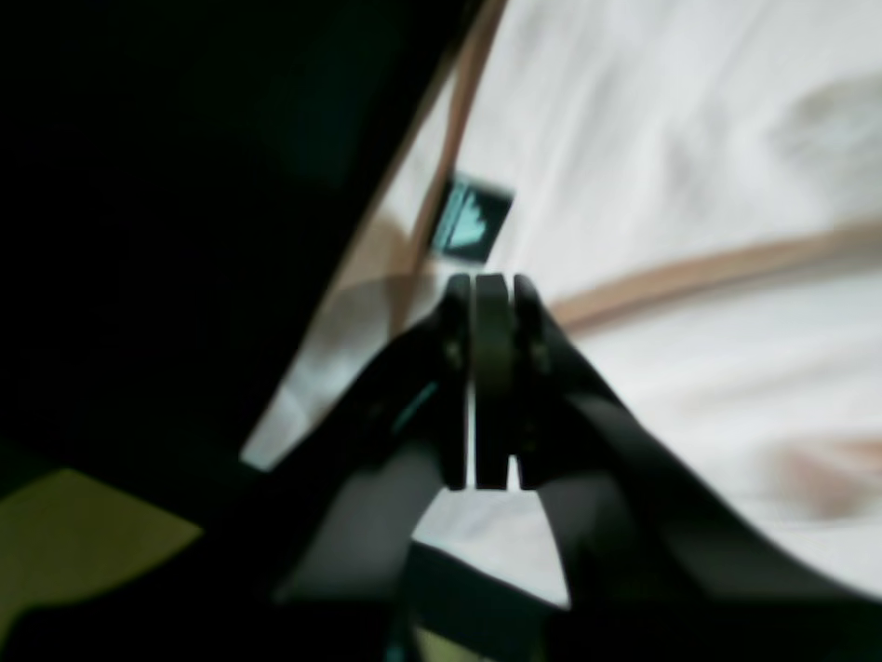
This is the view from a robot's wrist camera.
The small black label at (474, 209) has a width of 1.6 centimetres.
